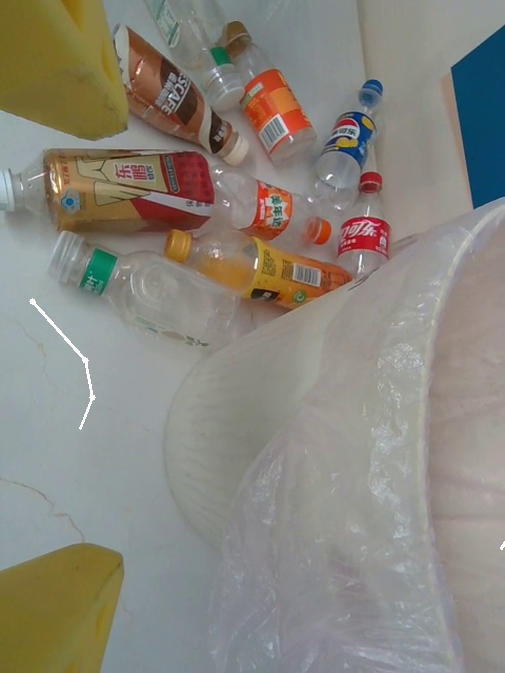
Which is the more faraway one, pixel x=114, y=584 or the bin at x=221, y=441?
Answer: The bin at x=221, y=441.
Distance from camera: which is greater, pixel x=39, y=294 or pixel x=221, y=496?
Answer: Pixel x=39, y=294.
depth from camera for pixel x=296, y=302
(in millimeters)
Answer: 434 mm.
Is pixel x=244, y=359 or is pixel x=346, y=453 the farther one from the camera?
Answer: Pixel x=244, y=359.
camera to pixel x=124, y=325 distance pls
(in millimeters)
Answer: 383 mm.
